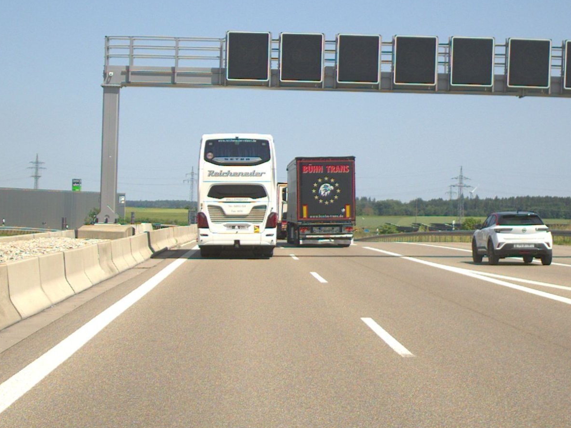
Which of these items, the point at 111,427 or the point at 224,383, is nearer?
the point at 111,427

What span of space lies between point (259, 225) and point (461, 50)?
9355mm

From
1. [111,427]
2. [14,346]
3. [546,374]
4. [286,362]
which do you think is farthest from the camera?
[14,346]

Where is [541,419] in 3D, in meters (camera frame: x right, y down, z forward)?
(1.85, 1.48, 11.92)

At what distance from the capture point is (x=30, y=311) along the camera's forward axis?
22.4 metres

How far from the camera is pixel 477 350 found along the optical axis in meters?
17.9

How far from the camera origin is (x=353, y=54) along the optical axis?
176 feet

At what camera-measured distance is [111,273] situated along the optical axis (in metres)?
34.5

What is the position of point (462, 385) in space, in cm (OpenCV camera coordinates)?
(153, 148, 1422)

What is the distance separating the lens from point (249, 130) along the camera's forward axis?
5115 cm

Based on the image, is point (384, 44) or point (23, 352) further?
point (384, 44)

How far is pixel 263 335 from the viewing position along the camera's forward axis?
19.8 metres

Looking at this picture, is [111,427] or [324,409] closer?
[111,427]

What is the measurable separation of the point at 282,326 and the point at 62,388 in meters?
7.54

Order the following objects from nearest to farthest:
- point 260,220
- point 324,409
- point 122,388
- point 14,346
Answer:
point 324,409 → point 122,388 → point 14,346 → point 260,220

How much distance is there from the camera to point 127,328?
2055 cm

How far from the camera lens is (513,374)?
15177 millimetres

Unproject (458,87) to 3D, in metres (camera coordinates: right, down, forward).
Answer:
(5.72, -4.15, 54.43)

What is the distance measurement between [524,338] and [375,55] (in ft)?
116

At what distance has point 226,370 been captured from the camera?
15.4 m

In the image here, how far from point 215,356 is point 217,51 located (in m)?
37.9

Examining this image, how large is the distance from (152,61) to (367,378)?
1588 inches

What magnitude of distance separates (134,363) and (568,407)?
504 centimetres
